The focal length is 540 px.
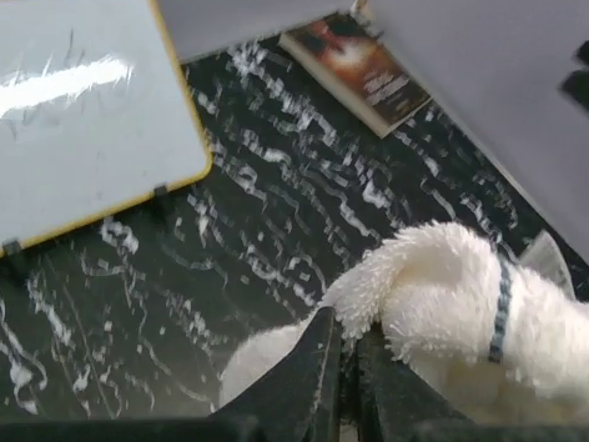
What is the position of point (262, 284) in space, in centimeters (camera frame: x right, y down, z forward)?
(-3.3, 6.9, 59.4)

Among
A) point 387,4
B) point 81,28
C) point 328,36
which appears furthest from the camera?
point 387,4

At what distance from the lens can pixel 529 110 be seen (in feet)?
2.629

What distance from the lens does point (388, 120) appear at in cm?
78.1

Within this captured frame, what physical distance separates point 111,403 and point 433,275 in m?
0.449

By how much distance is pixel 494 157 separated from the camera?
2.741ft

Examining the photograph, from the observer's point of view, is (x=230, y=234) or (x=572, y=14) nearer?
(x=230, y=234)

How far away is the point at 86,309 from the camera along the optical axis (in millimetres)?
525

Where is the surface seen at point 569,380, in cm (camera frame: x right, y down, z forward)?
(5.8, 3.3, 10.6)

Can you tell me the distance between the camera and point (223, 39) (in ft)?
2.494

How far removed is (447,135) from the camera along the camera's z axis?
2.704 feet

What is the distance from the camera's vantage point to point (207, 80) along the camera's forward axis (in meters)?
0.728

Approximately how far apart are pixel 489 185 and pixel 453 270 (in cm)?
74.3

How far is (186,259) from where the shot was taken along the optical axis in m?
0.583

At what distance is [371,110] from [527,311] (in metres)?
0.699

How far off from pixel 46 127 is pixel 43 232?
0.096 metres

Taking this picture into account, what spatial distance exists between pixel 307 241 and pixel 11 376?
1.057 feet

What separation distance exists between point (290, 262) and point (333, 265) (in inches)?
2.11

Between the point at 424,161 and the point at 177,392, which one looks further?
the point at 424,161

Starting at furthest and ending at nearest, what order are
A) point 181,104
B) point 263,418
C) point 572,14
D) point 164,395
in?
point 572,14
point 181,104
point 164,395
point 263,418

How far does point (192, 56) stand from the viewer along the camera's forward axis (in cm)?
73.9

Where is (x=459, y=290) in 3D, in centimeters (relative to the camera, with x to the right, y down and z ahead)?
(3.3, 1.4, 10.5)
